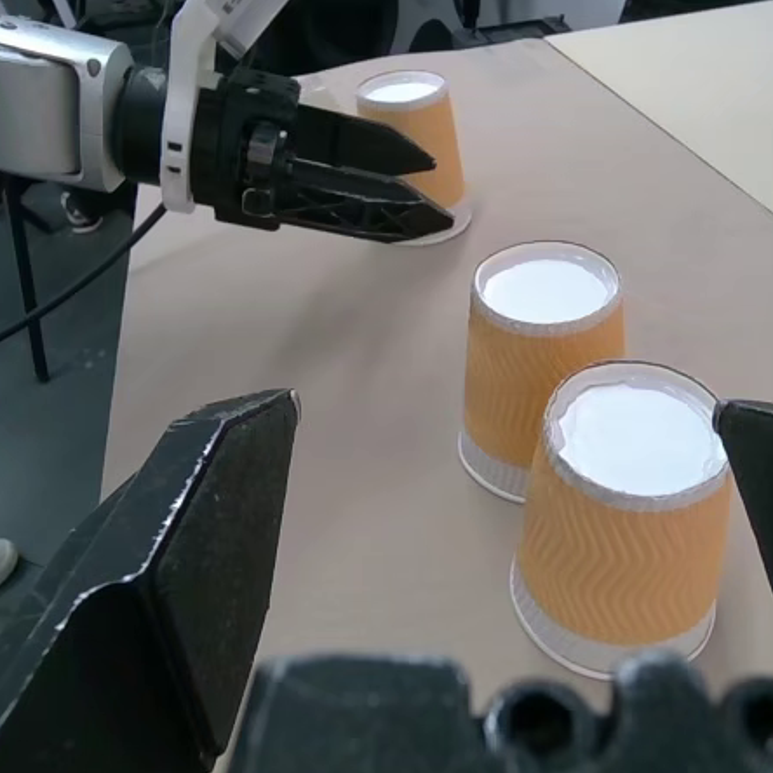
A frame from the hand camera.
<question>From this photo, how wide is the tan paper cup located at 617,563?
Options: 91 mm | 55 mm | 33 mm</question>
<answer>55 mm</answer>
